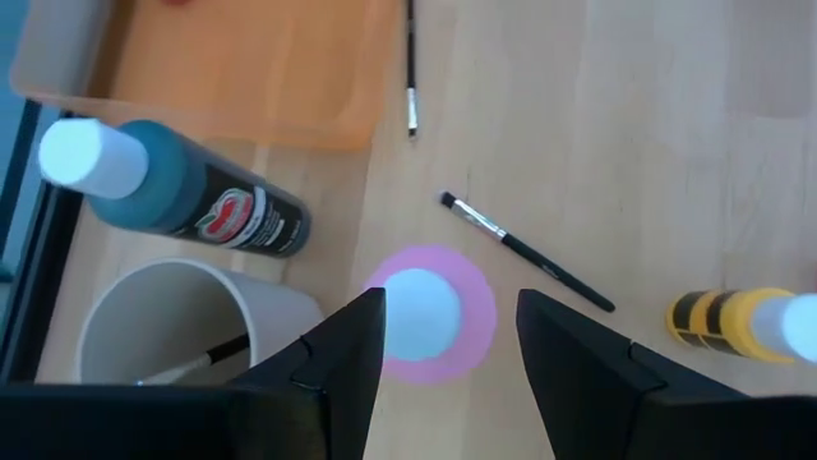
vertical gripper-frame offset to the cup in inches? Format: JSON Use signs: + is up. -> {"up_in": -2.0}
vertical gripper-frame offset to the dark teal bottle in inches? Format: JSON Count up as positive. -> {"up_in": 0.6}
Should the TCP slide left or right to align with the dark teal bottle? Format: JSON -> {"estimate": "left"}
